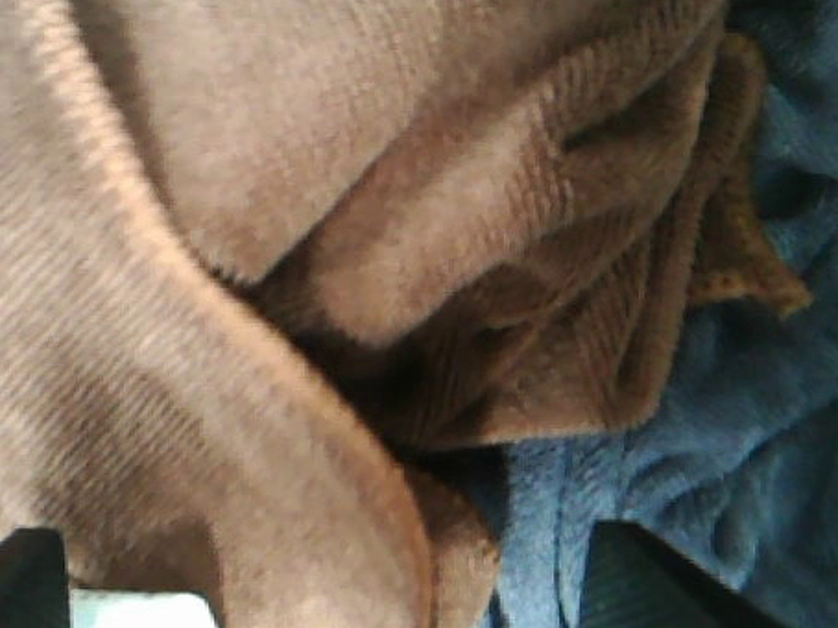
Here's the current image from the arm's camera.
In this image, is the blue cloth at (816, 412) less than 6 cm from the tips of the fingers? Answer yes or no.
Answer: no
